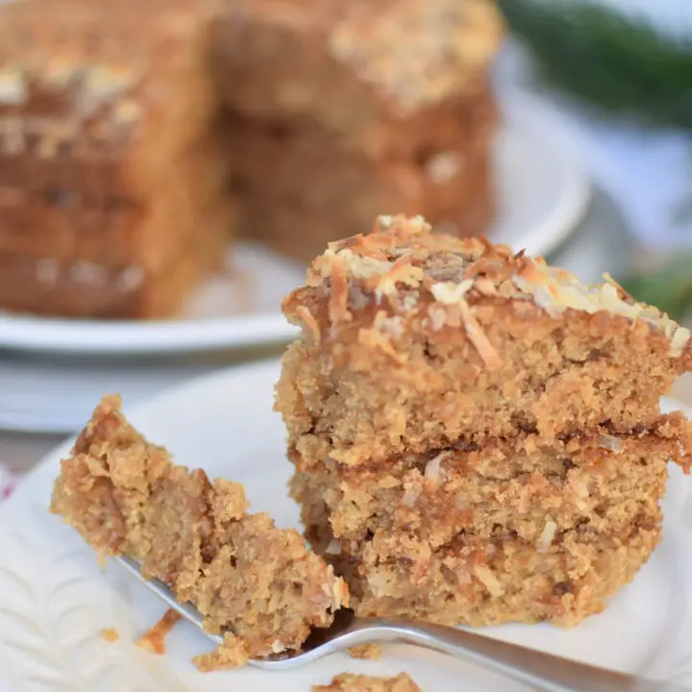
Q1. What's the depth of the slice of cake near (493, 525) in this frame? No need to be exact. Answer in a sentence.
A1. It's about 30 cm away.

Q2. What's the length of the vector from the slice of cake near (493, 525) to the cake crumb near (224, 655)? No need to be exact. Tell me briefly.
A2. Just about 6 cm.

Q3. What depth would a depth sensor at the camera report for the cake crumb near (224, 655)? No need to be exact. Tell me briefly.
A3. 29 cm or so.

Q4. Estimate how far from the lens the bite-sized piece of cake near (195, 541) is. No need to be exact. Tell me briefly.
A4. Roughly 29 cm from the viewpoint.

Q5. How much distance separates the camera from pixel (509, 567)? No need to be exact. Tell me briefly.
A5. Close to 30 cm.

Q6. Depth to pixel (497, 509), please. No need to be exact. Answer in a sentence.
A6. It's roughly 29 cm from the lens.

Q7. Between the bite-sized piece of cake near (195, 541) and pixel (607, 310), how far is it? No need to be exact. Answer in a sentence.
A7. My estimate is 10 cm.

Q8. Depth reading at pixel (607, 310)? No need to be exact. Tell me briefly.
A8. Looks like 28 cm.

